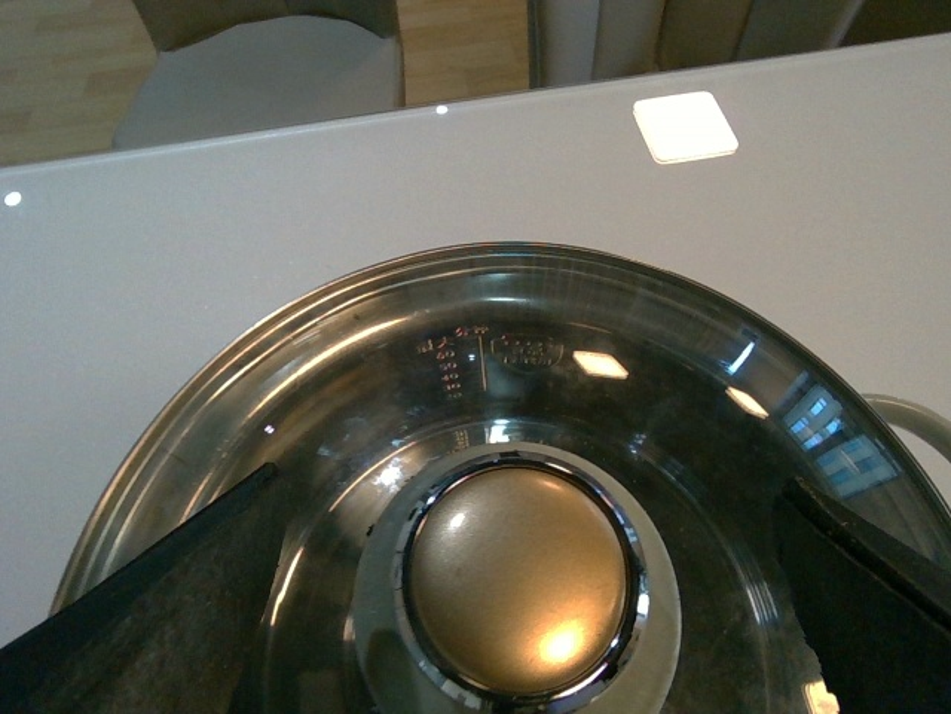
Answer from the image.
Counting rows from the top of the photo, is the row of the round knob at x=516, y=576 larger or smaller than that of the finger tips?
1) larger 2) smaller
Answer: 1
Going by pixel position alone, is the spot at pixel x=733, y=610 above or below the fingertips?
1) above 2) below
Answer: 2
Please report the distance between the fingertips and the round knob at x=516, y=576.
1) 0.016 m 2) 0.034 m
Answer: 1
